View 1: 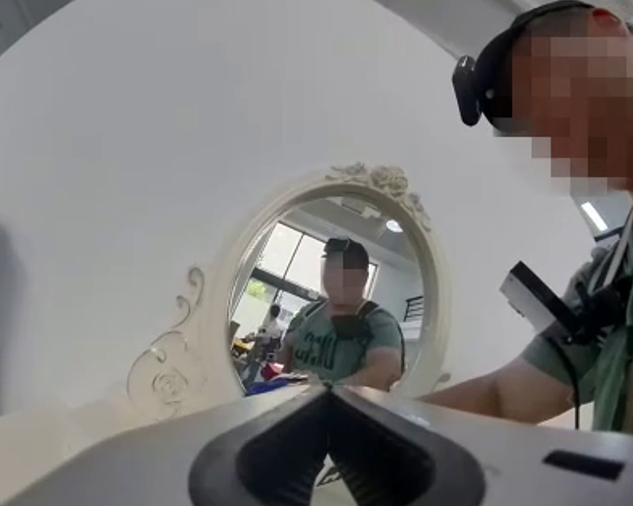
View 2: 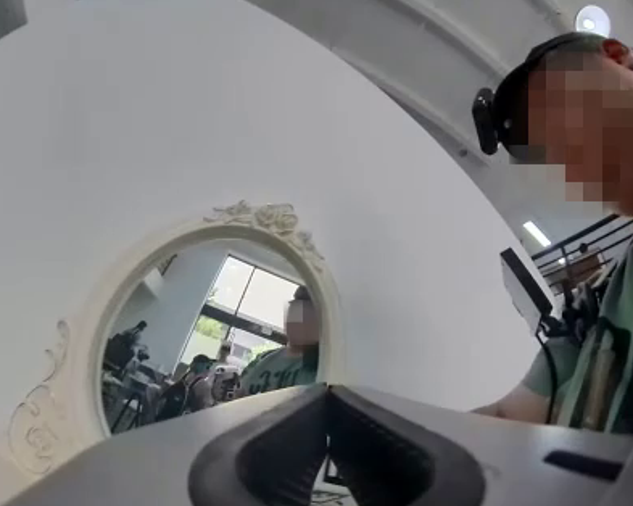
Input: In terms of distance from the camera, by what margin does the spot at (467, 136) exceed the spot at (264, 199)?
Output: 148.4 inches.
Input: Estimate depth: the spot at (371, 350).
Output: 21.7 inches.
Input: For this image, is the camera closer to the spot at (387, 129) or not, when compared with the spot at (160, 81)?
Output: No.
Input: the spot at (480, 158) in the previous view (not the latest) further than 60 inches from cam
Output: No.
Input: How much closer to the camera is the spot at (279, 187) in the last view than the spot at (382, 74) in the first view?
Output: 6.4 inches.
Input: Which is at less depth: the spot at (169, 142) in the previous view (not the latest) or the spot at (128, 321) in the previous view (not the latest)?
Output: The spot at (128, 321) in the previous view (not the latest).
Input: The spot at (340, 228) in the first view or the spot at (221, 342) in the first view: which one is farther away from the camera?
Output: The spot at (340, 228) in the first view.
